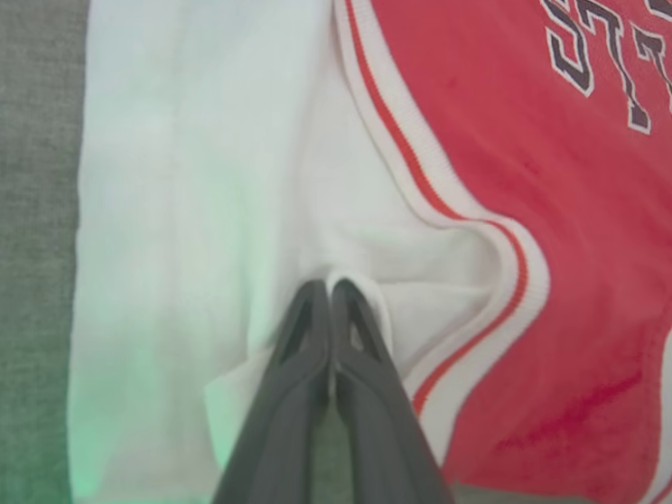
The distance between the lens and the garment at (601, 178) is 145mm.
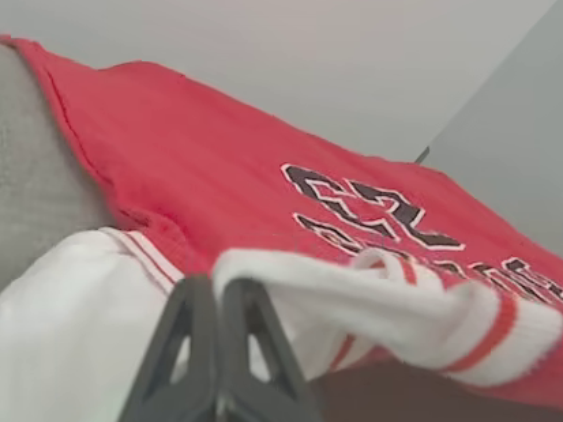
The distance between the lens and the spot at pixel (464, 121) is 689mm.
